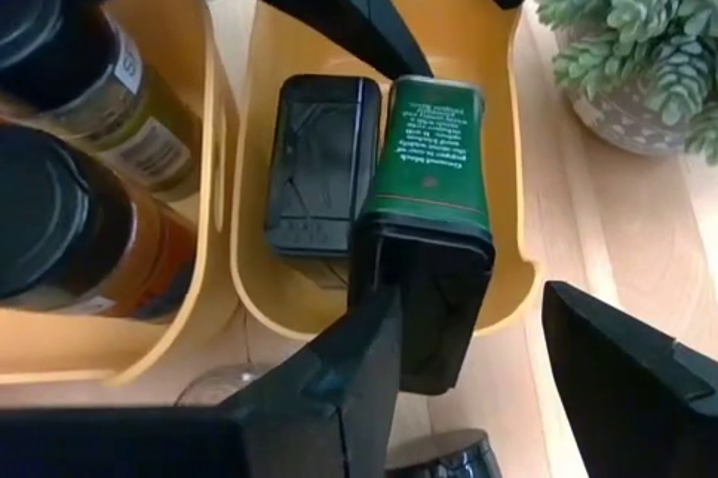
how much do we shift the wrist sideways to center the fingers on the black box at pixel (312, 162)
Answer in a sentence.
For the fingers to line up with the black box at pixel (312, 162), the hand should shift 4.3 cm to the left.
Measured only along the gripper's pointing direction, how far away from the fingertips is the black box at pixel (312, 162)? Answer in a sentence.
Counting only the direction the gripper points, the black box at pixel (312, 162) is ahead of the jaw tips by 4.6 cm.
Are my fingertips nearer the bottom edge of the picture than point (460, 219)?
Yes.
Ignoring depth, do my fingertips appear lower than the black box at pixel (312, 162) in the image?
Yes.
